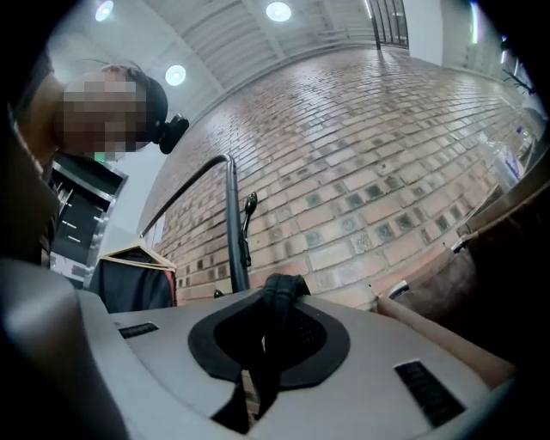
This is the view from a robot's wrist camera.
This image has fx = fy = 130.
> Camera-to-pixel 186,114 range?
Close to 295.9 centimetres.
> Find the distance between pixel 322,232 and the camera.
Somewhere near 37.6 centimetres.
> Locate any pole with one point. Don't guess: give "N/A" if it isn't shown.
234,232
